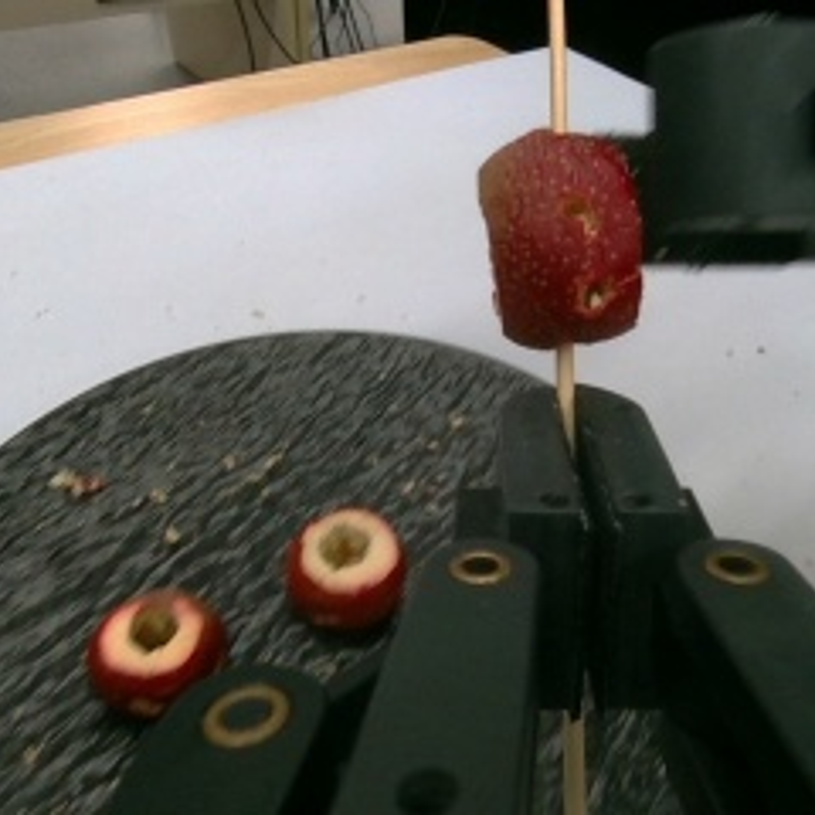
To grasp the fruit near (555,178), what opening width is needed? I'd put it at 0.018 m.
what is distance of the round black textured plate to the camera 0.233 m from the camera.
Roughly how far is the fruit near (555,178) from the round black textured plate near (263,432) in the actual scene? Best guess: 0.173 m.
